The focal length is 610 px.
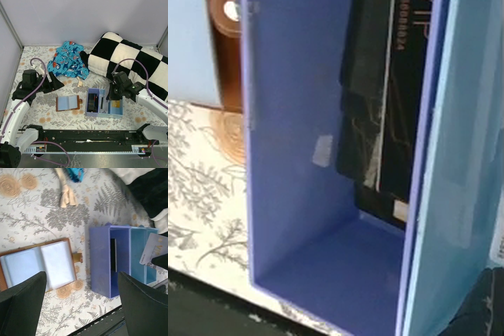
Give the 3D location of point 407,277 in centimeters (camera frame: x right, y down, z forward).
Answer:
(2.4, 3.7, 20.6)

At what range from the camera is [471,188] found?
21.6cm

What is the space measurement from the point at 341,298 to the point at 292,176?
0.176 feet

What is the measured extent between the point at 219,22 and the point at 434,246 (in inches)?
5.96

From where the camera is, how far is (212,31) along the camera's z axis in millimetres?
311

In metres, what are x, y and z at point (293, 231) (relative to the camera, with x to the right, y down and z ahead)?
(-0.016, 0.027, 0.271)

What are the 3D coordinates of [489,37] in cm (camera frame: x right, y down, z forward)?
(4.7, -4.1, 18.8)

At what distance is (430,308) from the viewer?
22.3 cm

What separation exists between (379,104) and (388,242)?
2.60 inches

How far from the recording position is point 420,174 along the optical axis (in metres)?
0.186

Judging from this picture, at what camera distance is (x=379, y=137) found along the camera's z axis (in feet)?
0.845

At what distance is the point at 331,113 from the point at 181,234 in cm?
19.0

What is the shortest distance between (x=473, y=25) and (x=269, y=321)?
10.68 inches

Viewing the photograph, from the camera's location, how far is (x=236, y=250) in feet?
1.284

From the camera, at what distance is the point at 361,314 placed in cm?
24.8

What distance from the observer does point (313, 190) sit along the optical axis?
271 millimetres

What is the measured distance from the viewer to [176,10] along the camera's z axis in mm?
324
